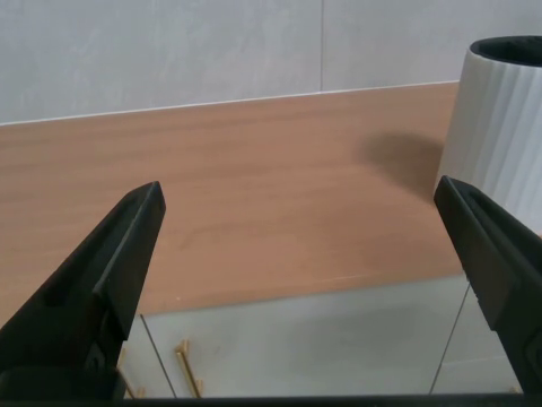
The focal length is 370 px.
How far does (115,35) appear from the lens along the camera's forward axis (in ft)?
2.54

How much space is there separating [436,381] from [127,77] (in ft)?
2.79

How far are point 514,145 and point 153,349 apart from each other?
1.530 ft

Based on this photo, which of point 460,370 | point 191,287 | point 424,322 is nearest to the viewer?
point 191,287

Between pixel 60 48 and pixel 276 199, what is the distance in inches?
23.50

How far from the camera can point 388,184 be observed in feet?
1.81

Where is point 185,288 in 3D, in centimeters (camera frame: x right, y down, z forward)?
(-9.3, 9.3, 40.0)

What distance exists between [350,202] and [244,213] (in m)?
0.15

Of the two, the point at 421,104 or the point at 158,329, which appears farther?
the point at 421,104

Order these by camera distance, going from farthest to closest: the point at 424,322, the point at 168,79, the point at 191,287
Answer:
1. the point at 168,79
2. the point at 424,322
3. the point at 191,287

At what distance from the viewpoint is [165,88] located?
84.8cm

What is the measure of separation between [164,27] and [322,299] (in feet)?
2.17

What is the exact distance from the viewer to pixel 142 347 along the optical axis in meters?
0.43

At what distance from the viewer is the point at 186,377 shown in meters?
0.46

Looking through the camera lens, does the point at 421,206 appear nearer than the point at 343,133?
Yes

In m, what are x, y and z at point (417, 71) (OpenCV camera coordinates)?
(0.362, -0.326, 0.913)

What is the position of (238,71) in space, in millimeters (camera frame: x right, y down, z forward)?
(-74, -302, 851)

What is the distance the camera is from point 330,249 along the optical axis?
443 mm

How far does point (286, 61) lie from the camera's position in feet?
2.81

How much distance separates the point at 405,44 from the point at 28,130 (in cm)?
87.6

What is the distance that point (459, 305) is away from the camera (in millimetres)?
477

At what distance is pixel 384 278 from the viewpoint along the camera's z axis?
40.8 cm

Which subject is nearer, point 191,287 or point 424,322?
point 191,287
